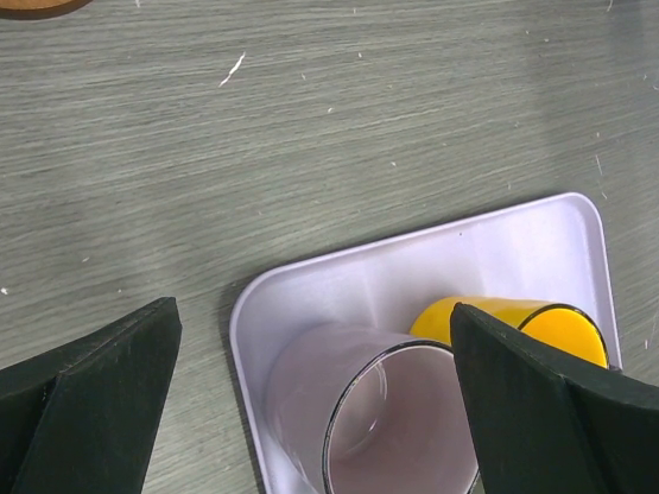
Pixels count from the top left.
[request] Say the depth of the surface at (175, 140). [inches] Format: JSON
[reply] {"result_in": 9.5}
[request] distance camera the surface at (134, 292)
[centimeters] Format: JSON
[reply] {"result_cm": 23.3}
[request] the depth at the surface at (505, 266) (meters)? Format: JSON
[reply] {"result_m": 0.341}
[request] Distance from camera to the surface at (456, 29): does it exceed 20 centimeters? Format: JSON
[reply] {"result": true}
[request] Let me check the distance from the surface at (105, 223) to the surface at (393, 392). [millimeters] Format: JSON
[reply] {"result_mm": 184}
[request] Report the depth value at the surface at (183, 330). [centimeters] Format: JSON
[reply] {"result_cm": 24.3}
